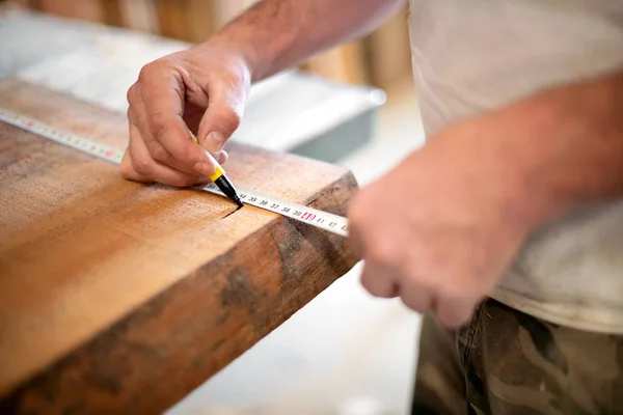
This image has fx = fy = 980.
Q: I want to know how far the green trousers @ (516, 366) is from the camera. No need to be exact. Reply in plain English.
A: It's roughly 812 mm from the lens.
